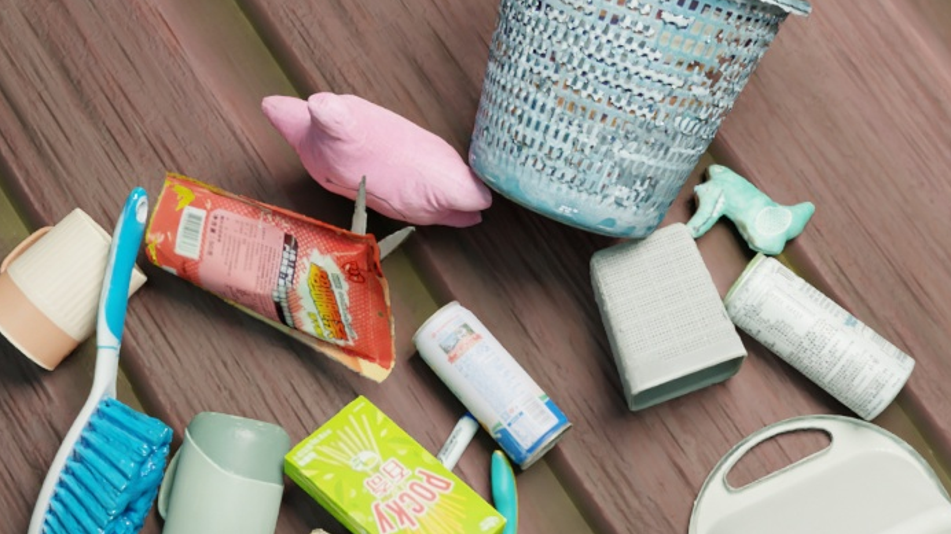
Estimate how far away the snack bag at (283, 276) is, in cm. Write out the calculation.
Endpoints: (153, 207), (394, 336)
Physical span: about 20.9 cm
Span in pixels = sqrt((394 - 153)^2 + (336 - 207)^2) = 273 px
Focal length: about 1260 px
Depth = focal length * physical span / span in pixels = 1260 * 20.9 / 273 = 96.5 cm
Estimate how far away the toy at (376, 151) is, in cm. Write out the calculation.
Endpoints: (260, 103), (491, 204)
Physical span: about 19.4 cm
Span in pixels = sqrt((491 - 260)^2 + (204 - 103)^2) = 252 px
Depth = focal length * physical span / span in pixels = 1260 * 19.4 / 252 = 97.0 cm
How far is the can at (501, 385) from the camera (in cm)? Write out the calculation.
Endpoints: (430, 315), (548, 451)
Physical span: about 14.0 cm
Span in pixels = sqrt((548 - 430)^2 + (451 - 315)^2) = 180 px
Depth = focal length * physical span / span in pixels = 1260 * 14.0 / 180 = 98.0 cm
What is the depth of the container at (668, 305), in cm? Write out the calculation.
Endpoints: (636, 241), (692, 392)
Physical span: about 12.4 cm
Span in pixels = sqrt((692 - 636)^2 + (392 - 241)^2) = 161 px
Depth = focal length * physical span / span in pixels = 1260 * 12.4 / 161 = 97.0 cm
